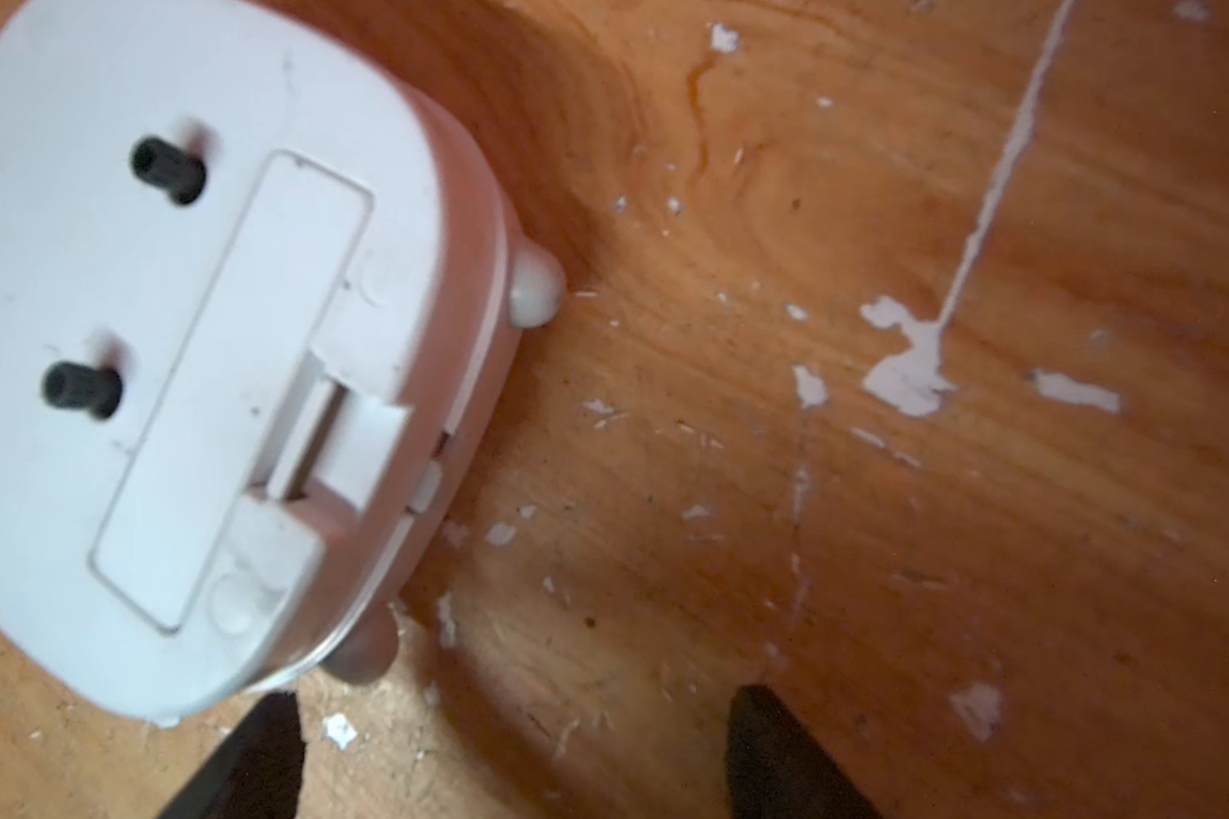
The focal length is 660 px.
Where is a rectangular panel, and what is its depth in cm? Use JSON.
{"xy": [225, 386], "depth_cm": 8.5}
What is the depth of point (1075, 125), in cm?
9.7
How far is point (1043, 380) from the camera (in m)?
0.095
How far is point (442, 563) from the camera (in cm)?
11.5
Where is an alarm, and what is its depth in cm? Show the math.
Pixel: (176, 335)
Edges: (40, 664), (337, 44)
Size in the image = √((337 - 40)² + (664 - 44)²) = 687 px
Actual size ≈ 8.7 cm
Depth = focal length · actual size / size in the image = 660 · 8.7 / 687 = 8.4 cm
